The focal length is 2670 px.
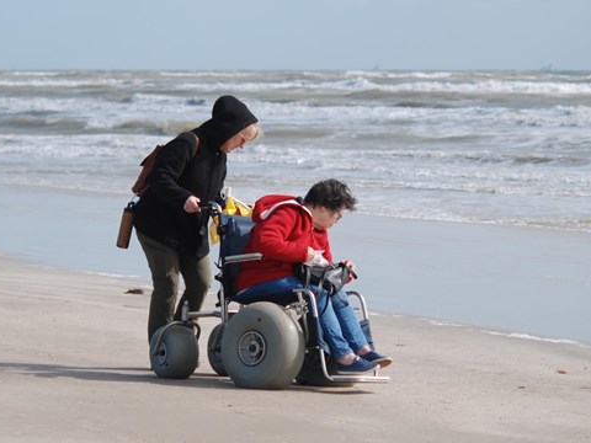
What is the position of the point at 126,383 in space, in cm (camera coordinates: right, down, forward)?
(-76, 72, 1194)

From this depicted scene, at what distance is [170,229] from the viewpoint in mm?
12677

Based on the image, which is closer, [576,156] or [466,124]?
[576,156]

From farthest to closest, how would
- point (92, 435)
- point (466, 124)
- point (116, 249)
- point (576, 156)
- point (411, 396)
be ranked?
point (466, 124) → point (576, 156) → point (116, 249) → point (411, 396) → point (92, 435)

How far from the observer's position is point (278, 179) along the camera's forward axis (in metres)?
39.9

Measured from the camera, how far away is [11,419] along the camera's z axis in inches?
390

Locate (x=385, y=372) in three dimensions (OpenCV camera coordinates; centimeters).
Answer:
(45, 76, 1341)

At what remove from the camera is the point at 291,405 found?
1114 cm

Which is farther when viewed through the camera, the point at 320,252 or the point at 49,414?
the point at 320,252

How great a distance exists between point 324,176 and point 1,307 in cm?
2495

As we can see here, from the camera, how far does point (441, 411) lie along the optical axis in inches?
438

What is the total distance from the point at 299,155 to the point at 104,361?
117 feet

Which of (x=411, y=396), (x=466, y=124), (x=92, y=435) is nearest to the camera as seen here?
(x=92, y=435)

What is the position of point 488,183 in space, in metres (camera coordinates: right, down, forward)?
(2.75, -0.54, 38.07)

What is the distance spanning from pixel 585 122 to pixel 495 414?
5451cm

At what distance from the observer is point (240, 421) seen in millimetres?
10257

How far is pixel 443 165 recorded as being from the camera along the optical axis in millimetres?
44886

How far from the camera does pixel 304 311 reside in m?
12.0

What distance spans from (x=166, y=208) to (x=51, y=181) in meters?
26.6

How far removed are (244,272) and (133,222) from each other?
0.80m

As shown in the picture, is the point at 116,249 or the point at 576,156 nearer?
the point at 116,249

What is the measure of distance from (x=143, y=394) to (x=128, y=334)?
3.82 meters

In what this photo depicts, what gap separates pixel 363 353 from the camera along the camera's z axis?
12220mm
